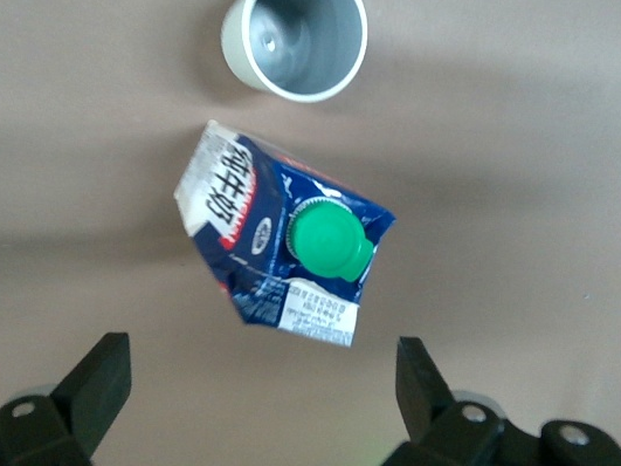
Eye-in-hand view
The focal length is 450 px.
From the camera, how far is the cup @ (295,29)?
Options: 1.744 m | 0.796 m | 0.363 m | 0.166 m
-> 0.363 m
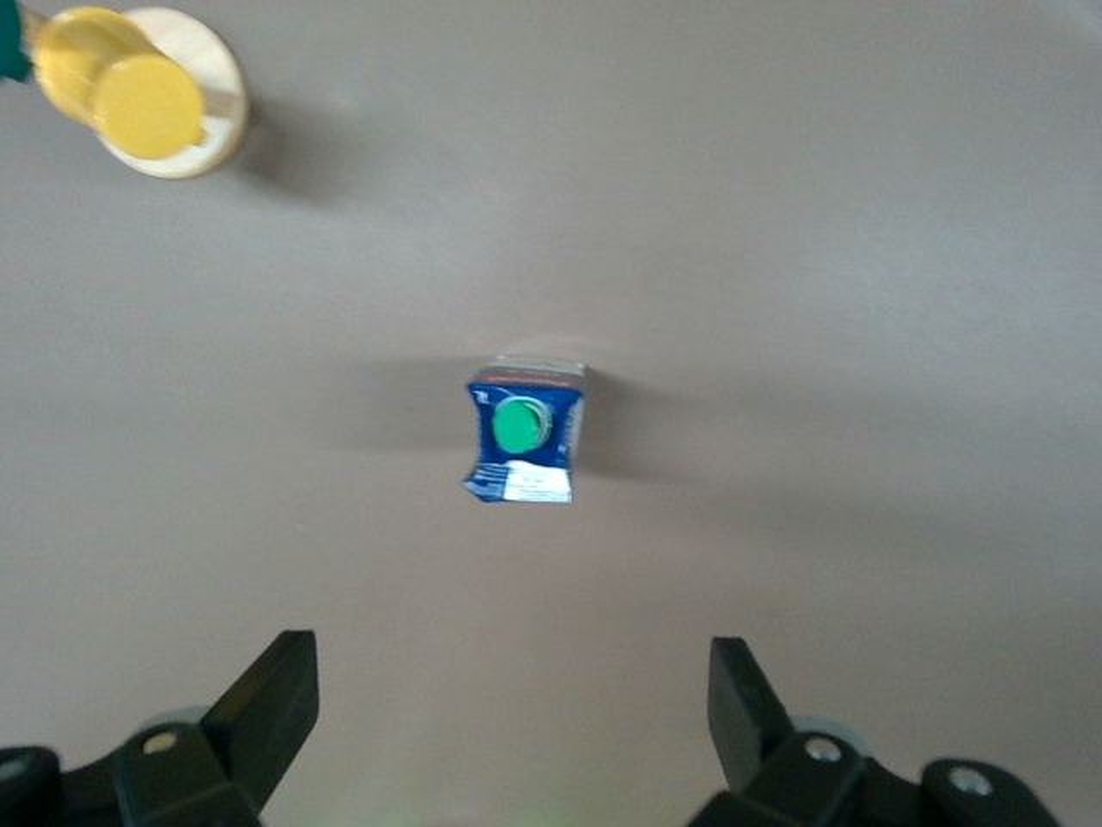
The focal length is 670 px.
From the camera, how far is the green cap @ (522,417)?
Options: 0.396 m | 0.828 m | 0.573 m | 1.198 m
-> 0.396 m
